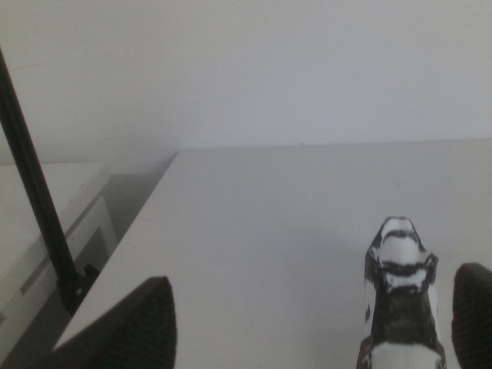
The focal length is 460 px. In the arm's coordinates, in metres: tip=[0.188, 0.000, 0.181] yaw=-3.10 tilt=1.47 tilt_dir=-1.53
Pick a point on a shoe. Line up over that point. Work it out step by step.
Shoe: pixel (400, 297)
Where the gripper would land: below the image
Gap right in the image ≈ 0.056 m
Gap up in the image ≈ 0.133 m
Image right, in the arm's axes = (cos(yaw), sin(yaw)) = (cos(-3.10), sin(-3.10)) = (-0.999, -0.042)
Image up, in the arm's axes = (-sin(yaw), cos(yaw)) = (0.042, -0.999)
Move = gap right * image right + gap up * image up = 0.056 * (-0.999, -0.042) + 0.133 * (0.042, -0.999) = (-0.050, -0.135) m
New position = tip + move = (0.188, 0.000) + (-0.050, -0.135) = (0.138, -0.135) m
Length of the move = sqrt((-0.050)^2 + (-0.135)^2) = 0.144 m
Already lined up (within 0.02 m)? 0.144 >= 0.02, so no
